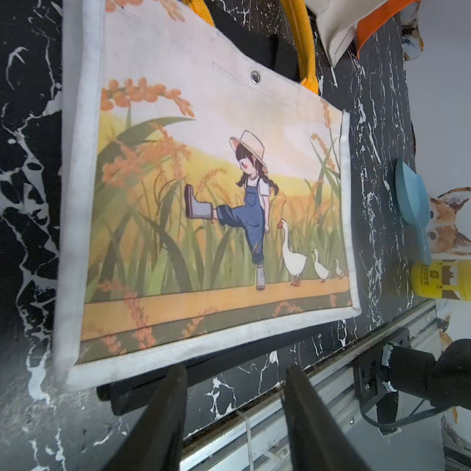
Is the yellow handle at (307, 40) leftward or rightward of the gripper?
I'm going with right.
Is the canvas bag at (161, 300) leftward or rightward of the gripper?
I'm going with left.
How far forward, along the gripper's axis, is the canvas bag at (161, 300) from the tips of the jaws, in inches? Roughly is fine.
3 in along the approach axis.
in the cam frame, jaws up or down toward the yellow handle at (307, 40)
It's up.
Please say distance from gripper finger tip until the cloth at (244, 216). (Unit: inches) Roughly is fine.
6 in away.
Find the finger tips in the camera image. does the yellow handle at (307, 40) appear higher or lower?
The yellow handle at (307, 40) is higher in the camera image.
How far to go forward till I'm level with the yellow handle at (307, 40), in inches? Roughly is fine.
Around 12 in forward.
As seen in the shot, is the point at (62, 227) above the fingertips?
Yes.
